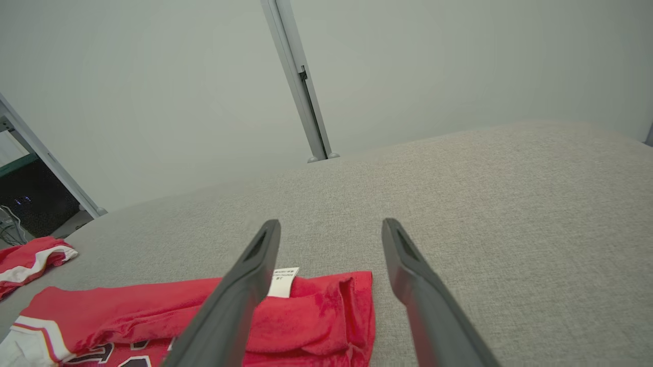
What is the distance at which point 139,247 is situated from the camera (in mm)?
363

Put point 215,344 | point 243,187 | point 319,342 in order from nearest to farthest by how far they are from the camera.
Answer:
1. point 215,344
2. point 319,342
3. point 243,187

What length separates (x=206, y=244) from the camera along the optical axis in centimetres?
31.7

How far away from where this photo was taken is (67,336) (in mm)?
221

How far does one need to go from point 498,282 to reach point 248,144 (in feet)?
2.581

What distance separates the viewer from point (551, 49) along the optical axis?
59.3 cm

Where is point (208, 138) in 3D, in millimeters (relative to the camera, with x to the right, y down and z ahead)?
(-386, -215, 822)

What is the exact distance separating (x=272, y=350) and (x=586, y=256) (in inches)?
9.38

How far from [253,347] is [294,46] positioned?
0.696 metres

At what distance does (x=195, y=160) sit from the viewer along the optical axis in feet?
2.875

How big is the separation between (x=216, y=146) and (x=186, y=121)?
0.113 m

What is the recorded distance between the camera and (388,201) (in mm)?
292

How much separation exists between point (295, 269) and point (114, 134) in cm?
98.5

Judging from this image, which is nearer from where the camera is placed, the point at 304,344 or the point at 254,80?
the point at 304,344

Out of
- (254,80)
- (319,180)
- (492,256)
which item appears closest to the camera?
(492,256)

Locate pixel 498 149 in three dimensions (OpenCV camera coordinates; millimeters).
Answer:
(231, -73, 334)

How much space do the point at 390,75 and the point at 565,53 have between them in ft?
1.423

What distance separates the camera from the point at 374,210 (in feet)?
0.930

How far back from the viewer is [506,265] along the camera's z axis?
192 millimetres

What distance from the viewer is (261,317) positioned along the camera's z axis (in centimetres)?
18.0

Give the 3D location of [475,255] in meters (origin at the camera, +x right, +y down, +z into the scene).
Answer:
(0.123, 0.042, 0.206)

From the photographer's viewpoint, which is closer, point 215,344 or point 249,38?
point 215,344

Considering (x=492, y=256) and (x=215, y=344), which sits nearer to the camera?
(x=215, y=344)
